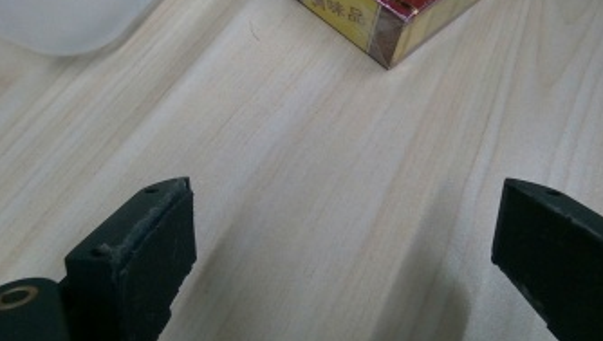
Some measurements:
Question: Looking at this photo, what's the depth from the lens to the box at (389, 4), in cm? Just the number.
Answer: 13.0

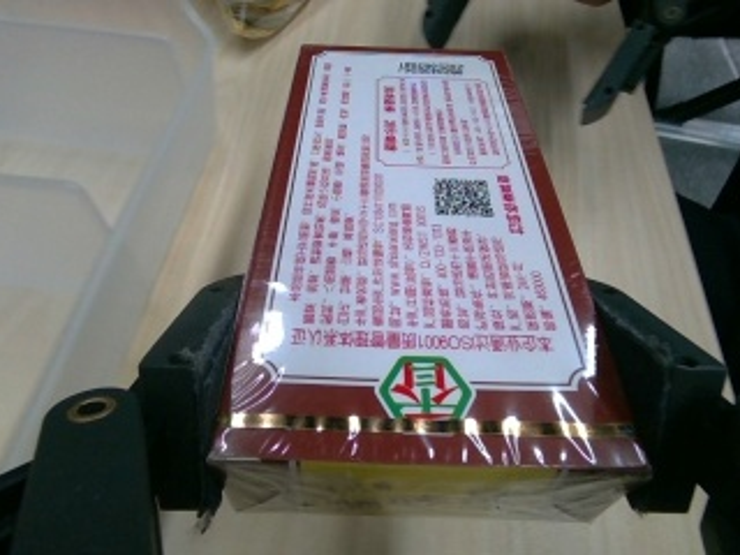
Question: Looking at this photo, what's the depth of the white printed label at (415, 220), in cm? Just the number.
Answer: 9.5

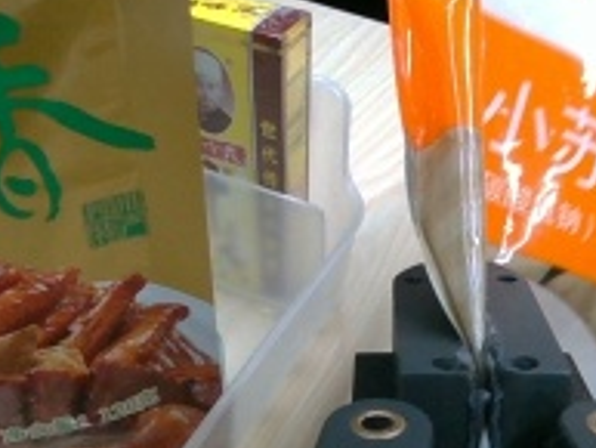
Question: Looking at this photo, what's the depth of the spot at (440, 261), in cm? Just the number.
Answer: 9.0

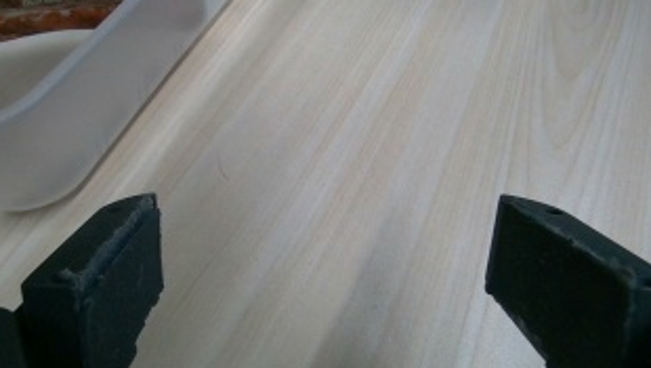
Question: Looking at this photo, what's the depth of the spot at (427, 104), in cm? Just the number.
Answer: 19.6

